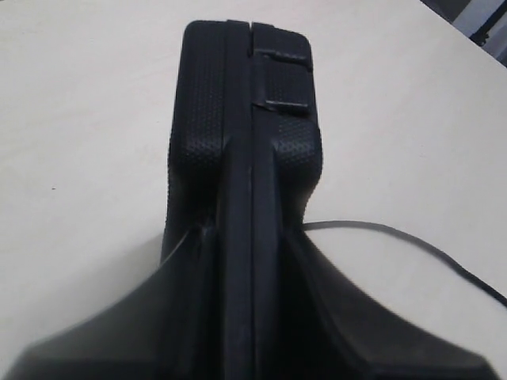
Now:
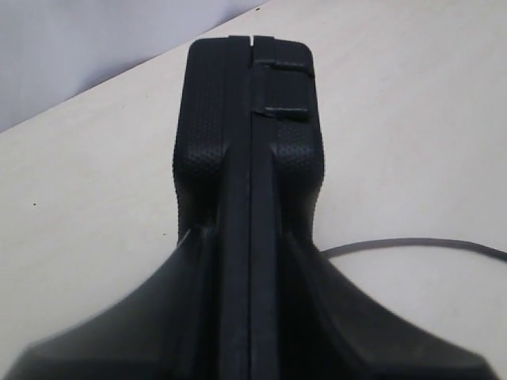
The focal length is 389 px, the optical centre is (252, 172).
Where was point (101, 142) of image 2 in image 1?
out of view
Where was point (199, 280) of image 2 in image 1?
on the gripper
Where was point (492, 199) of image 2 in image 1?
[367, 187]
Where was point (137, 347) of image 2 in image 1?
on the gripper
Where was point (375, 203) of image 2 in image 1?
hidden
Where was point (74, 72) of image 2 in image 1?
out of view
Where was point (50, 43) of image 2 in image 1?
out of view
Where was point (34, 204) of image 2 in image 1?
out of view
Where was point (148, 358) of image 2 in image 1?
on the gripper
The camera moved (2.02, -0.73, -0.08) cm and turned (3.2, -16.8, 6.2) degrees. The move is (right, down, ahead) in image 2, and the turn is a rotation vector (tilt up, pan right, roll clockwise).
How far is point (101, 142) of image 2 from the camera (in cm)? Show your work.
Same point in image 1: out of view, so can't triangulate
Depth ~ 42.5 cm
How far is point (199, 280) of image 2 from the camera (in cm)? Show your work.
Same point in image 1: it moves with the camera, so can't triangulate
Depth ~ 8.6 cm
